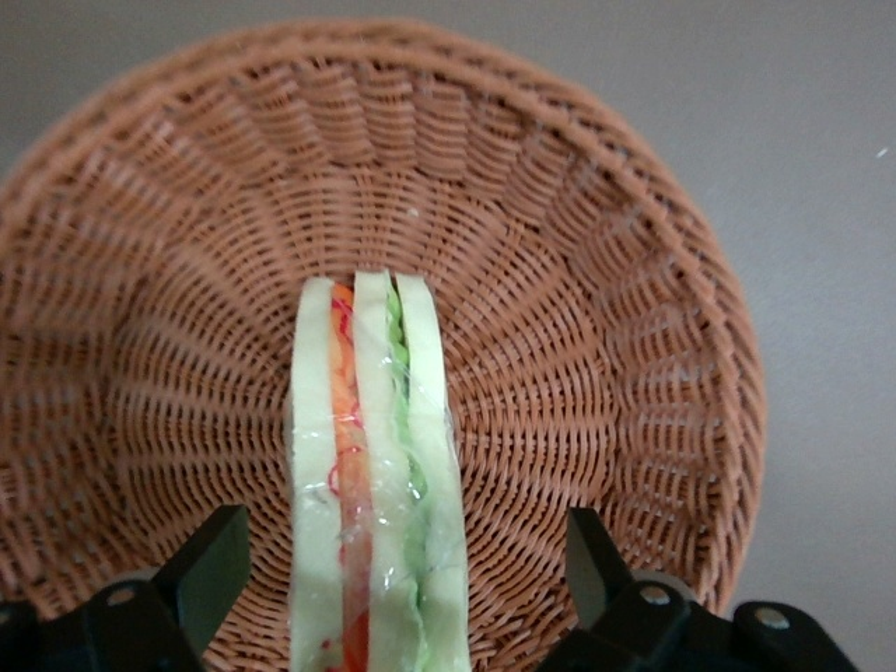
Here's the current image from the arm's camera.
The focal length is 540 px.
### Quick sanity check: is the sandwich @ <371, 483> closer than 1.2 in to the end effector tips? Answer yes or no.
yes

